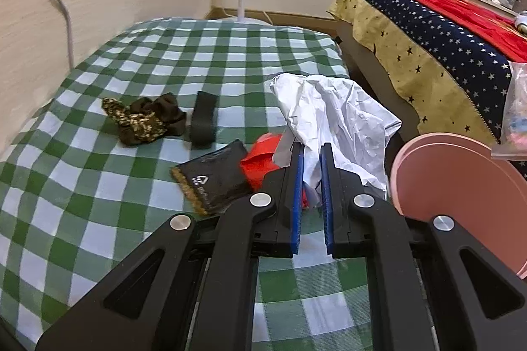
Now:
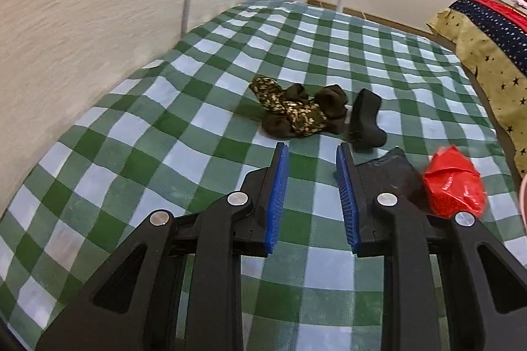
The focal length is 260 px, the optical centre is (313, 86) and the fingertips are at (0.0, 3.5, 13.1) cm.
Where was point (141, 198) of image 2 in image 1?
[37, 205]
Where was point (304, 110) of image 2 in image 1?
[143, 119]
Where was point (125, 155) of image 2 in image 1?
[27, 176]
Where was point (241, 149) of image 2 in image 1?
[102, 159]
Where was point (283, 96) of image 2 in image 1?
[128, 111]
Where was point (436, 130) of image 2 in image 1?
[282, 117]
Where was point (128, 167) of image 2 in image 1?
[29, 184]
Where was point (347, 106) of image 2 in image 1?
[184, 110]
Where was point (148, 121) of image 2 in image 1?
[41, 148]
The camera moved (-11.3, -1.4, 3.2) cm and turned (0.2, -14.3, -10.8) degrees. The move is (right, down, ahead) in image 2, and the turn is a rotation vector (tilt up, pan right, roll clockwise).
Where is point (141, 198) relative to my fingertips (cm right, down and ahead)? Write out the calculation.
In image 1: (37, 205)
Lens distortion: too large to triangulate
Depth by eye ~ 13.7 cm
Right of the camera ~ -11.7 cm
Down from the camera ~ 7.7 cm
Offset = (right, down, depth) - fingertips = (-11.7, 7.7, 13.7) - (0.0, 3.5, 13.1) = (-11.7, 4.2, 0.6) cm
Would closing now pinch that exact spot? no
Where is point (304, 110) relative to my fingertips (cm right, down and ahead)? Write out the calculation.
In image 1: (143, 119)
Lens distortion: too large to triangulate
Depth by eye ~ 23.9 cm
Right of the camera = (x - centre x) * depth / focal length = (304 - 313) * 23.9 / 260 = -0.8 cm
Down from the camera = (y - centre y) * depth / focal length = (110 - 86) * 23.9 / 260 = 2.2 cm
Offset = (right, down, depth) - fingertips = (-0.8, 2.2, 23.9) - (0.0, 3.5, 13.1) = (-0.8, -1.3, 10.8) cm
Would closing now pinch that exact spot? no
